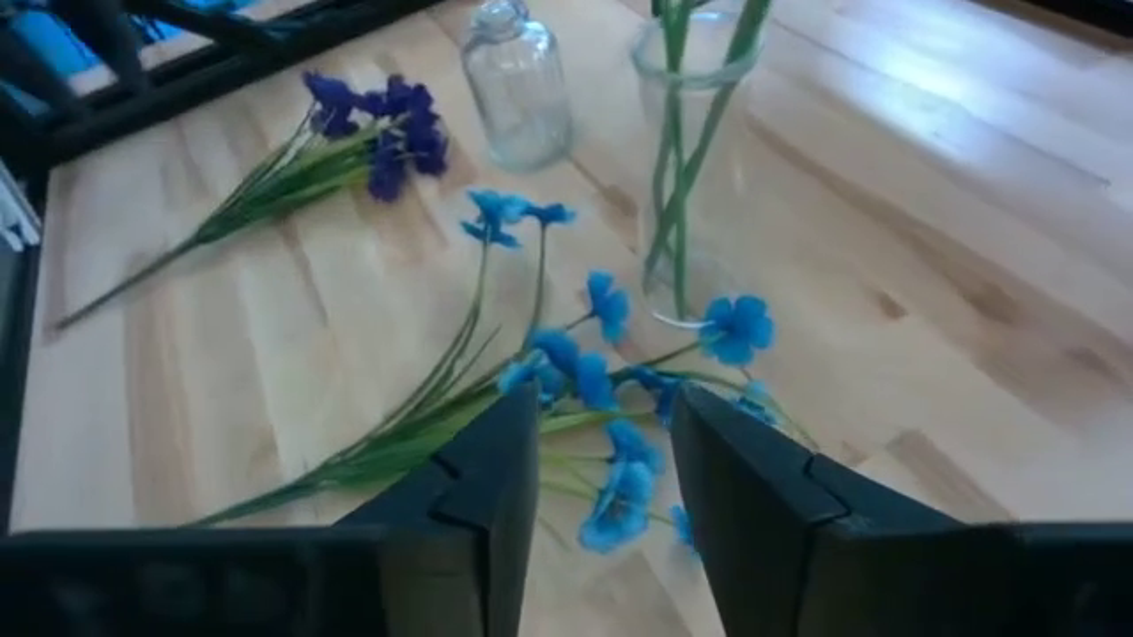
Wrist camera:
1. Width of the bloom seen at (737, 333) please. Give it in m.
~0.03 m
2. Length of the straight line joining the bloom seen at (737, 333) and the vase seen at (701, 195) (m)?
~0.07 m
